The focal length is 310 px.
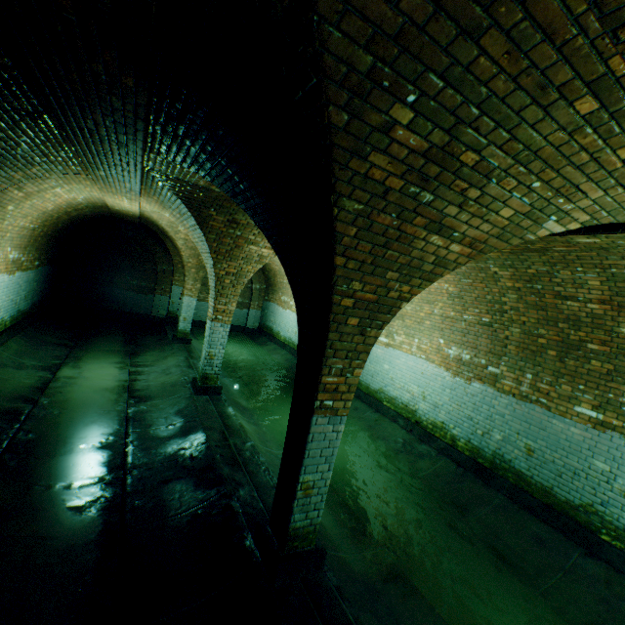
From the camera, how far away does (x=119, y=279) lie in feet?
49.6

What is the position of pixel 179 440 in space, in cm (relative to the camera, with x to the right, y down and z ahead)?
(-250, 241, 587)

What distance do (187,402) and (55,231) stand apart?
8.59 meters

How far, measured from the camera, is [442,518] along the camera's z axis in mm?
5578

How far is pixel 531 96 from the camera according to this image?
1.62 meters

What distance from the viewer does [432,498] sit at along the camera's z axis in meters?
5.97

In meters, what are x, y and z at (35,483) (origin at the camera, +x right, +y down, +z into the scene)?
(-3.99, 2.47, 4.50)

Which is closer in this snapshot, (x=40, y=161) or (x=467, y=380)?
(x=40, y=161)

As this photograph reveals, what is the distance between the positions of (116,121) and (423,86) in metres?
2.89

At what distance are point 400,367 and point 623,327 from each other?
484 cm

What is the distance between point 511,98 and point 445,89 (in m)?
0.36

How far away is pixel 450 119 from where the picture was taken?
1.76 meters

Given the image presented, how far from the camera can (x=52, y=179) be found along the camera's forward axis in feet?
20.0

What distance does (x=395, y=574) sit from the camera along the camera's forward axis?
4098 mm

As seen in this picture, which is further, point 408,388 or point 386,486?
point 408,388

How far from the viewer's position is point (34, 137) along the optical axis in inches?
159

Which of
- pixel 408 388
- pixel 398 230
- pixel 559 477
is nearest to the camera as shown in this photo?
pixel 398 230

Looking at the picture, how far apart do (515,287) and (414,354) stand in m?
3.30

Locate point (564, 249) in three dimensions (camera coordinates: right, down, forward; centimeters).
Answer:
(327, -82, 405)

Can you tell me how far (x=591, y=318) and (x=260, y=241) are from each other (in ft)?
20.2

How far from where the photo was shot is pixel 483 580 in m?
4.47

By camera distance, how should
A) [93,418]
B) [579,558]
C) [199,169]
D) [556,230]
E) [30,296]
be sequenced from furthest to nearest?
1. [30,296]
2. [93,418]
3. [579,558]
4. [199,169]
5. [556,230]

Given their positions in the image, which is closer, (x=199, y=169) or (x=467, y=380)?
(x=199, y=169)
